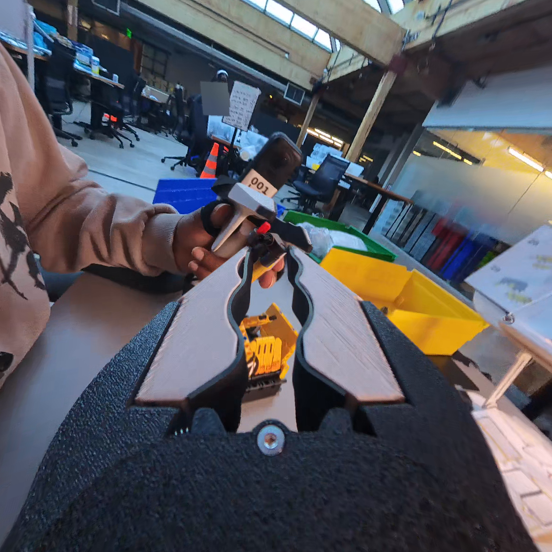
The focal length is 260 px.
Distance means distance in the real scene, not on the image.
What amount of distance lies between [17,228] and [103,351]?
139mm

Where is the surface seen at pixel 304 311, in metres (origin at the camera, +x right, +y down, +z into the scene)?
(0.011, 0.014, 0.101)

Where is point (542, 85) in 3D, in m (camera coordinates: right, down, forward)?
(3.742, -2.676, 3.614)

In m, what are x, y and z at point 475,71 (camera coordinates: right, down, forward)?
(3.576, -3.672, 4.609)

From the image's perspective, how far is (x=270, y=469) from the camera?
48mm

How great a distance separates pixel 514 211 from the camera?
11.949ft

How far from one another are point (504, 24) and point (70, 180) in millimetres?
5729

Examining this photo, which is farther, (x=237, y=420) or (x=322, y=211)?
(x=322, y=211)

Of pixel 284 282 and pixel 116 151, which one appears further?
pixel 116 151

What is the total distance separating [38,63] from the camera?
7.988 feet

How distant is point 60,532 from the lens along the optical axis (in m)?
0.04

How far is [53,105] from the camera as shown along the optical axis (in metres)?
2.77

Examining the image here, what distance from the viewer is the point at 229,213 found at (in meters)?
0.23

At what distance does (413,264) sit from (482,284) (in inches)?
192.15

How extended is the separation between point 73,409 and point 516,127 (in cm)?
564.5

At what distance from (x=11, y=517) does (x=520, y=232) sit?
4914 mm

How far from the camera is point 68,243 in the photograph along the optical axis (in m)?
0.33

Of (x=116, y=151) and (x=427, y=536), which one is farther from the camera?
(x=116, y=151)

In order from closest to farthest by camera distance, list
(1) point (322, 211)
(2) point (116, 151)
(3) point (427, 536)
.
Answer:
(3) point (427, 536) → (2) point (116, 151) → (1) point (322, 211)

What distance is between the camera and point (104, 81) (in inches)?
135.68

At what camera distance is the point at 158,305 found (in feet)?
1.17

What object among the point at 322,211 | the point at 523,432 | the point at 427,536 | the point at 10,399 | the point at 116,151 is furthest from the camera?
the point at 322,211

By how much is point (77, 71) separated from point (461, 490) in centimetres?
452.2
